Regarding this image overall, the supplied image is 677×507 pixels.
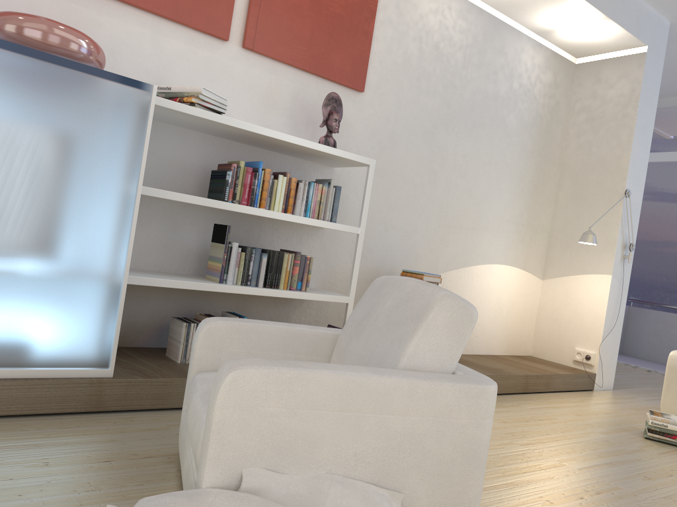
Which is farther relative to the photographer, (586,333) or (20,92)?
(586,333)

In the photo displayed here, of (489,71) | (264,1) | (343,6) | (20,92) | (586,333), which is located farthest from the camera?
(586,333)

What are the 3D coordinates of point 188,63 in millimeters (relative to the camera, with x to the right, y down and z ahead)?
(-904, -1152, 3541)

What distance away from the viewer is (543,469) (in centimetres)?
292

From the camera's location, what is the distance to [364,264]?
4534 mm

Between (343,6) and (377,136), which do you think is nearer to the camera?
(343,6)

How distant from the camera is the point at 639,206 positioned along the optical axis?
18.4ft

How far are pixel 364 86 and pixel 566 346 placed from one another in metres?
3.25

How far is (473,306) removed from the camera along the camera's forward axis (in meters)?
1.95

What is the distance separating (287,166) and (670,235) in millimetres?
9742

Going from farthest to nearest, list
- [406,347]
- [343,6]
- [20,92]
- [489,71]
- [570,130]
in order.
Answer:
[570,130] → [489,71] → [343,6] → [20,92] → [406,347]

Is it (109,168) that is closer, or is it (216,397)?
(216,397)

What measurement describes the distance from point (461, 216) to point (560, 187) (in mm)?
1464

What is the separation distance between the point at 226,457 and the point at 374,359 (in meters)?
0.65

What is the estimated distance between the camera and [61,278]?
2595mm

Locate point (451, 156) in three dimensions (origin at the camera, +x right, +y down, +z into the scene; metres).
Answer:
(0.96, -0.83, 5.00)

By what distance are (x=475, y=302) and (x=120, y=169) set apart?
3.61 meters

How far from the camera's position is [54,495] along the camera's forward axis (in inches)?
74.2

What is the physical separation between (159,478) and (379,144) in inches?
121

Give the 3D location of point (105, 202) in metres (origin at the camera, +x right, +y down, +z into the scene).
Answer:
(-1.06, -0.23, 2.68)

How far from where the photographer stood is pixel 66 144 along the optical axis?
101 inches

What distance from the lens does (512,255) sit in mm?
5651

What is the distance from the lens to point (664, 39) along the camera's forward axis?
5.60m
